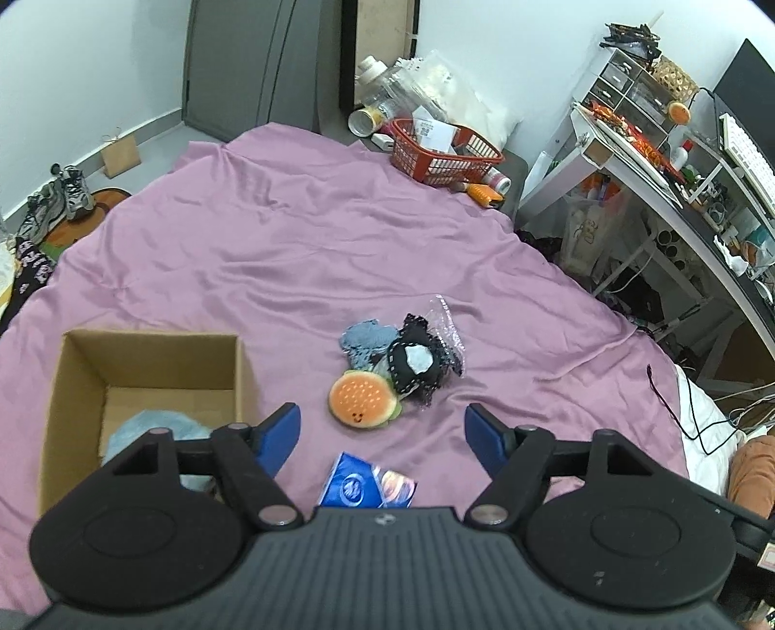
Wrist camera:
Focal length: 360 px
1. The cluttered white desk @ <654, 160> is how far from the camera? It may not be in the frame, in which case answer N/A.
It's about 58.8 cm away.
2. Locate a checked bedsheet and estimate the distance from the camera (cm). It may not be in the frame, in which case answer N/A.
N/A
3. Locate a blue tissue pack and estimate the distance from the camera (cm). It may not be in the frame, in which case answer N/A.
<368, 487>, 26.5 cm
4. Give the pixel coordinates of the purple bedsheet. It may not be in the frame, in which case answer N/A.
<291, 252>
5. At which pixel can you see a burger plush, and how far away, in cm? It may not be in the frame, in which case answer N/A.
<361, 400>, 30.4 cm
